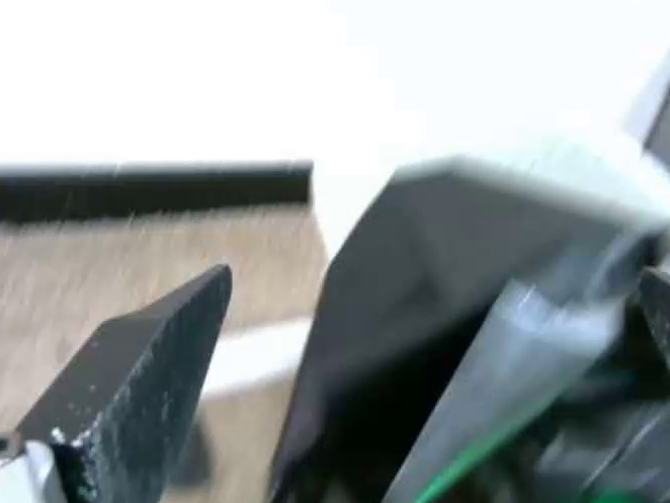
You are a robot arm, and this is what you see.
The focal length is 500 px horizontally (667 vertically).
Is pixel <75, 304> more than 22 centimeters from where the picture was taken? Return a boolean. True
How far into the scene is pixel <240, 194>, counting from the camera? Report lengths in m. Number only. 0.614
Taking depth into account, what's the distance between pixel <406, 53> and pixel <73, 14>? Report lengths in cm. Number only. 35.0
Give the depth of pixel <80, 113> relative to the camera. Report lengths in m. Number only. 0.521
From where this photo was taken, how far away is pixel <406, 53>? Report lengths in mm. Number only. 614
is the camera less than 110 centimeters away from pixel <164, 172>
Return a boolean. True
